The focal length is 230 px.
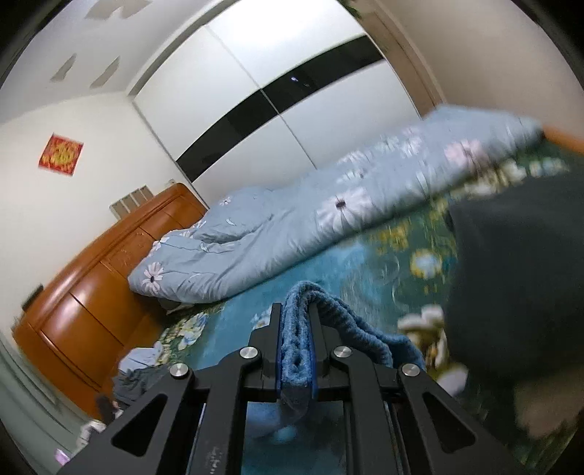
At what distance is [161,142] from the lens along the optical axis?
1.739 meters

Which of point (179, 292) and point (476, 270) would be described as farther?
point (179, 292)

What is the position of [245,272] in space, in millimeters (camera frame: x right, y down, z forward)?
(-165, 75, 799)

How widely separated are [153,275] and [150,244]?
0.385m

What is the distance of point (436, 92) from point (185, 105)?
308.3cm

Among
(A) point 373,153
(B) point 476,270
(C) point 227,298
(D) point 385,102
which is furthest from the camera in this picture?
(D) point 385,102

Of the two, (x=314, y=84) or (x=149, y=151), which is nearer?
(x=314, y=84)

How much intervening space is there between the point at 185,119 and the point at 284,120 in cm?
90.8

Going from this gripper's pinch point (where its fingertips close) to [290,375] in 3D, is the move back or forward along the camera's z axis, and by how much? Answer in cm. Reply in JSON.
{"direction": "back", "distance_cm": 5.1}

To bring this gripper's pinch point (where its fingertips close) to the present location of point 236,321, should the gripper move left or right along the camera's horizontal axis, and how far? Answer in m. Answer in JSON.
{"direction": "left", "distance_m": 0.178}

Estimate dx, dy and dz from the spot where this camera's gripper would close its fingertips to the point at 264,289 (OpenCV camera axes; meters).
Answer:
(-0.092, 0.089, 0.605)

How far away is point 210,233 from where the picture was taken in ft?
3.683

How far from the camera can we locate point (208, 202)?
2.018m

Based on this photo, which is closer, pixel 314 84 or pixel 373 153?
pixel 373 153

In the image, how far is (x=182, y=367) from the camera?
65 mm

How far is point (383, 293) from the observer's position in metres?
0.422

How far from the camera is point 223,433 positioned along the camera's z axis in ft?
0.138

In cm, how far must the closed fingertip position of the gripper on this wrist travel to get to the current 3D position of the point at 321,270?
49.7

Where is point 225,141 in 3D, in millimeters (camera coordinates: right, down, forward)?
(-561, -943, 1694)

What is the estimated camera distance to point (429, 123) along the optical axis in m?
0.861

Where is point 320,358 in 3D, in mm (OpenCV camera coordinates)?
(10, 38, 74)

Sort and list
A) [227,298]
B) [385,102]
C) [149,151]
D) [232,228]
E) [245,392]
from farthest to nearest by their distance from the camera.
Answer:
[149,151] → [385,102] → [232,228] → [227,298] → [245,392]

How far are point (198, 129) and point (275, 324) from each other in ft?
6.797

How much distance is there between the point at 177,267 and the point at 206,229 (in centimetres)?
28.9

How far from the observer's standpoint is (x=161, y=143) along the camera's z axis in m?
1.747

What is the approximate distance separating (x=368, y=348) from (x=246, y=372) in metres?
0.077

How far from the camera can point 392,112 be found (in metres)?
1.384
